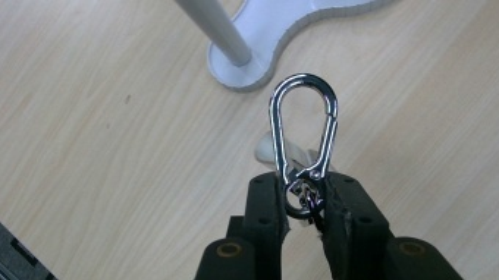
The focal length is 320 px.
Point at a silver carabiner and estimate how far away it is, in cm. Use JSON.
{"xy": [307, 178], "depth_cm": 11.0}
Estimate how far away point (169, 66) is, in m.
0.298
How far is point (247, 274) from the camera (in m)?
0.064
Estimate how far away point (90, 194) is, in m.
0.315
